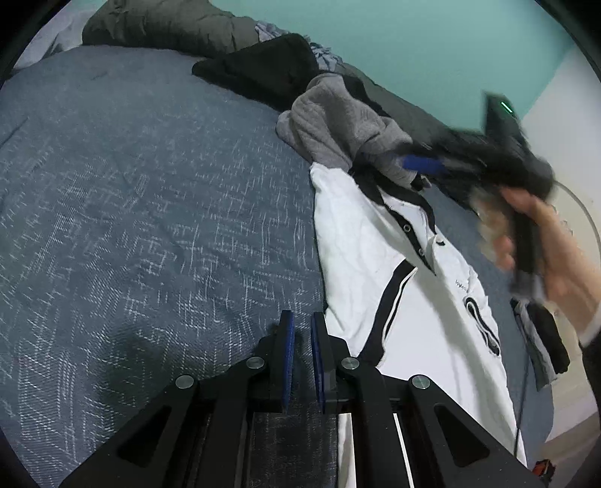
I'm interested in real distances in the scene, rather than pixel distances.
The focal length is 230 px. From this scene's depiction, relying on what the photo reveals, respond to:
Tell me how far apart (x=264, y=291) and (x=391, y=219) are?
0.274m

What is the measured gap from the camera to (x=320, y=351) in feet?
0.328

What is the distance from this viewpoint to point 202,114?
0.288 metres

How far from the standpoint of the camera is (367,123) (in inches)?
13.23

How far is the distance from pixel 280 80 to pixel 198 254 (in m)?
0.480

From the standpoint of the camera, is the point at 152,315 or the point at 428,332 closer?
the point at 152,315

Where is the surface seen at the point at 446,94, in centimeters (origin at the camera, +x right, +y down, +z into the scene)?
(78.3, -85.9, 84.1)

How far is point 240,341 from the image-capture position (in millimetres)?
137

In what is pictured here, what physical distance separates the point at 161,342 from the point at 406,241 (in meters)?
0.346

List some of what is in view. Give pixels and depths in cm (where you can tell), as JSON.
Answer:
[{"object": "white polo shirt", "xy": [394, 270], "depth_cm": 26.1}, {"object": "grey sweater", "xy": [338, 124], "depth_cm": 32.9}, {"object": "blue-grey bedcover", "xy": [150, 188], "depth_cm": 16.8}, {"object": "cable", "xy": [523, 394]}]

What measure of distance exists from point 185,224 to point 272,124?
300 mm

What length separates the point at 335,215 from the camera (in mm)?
262

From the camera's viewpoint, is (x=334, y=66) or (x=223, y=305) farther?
(x=334, y=66)

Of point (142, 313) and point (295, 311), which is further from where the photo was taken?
point (295, 311)

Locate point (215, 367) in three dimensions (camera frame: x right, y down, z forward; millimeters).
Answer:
(-51, 67, 119)

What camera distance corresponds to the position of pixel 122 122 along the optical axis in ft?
0.636

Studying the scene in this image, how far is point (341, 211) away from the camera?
273 millimetres

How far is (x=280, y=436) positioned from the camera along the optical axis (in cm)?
11.1
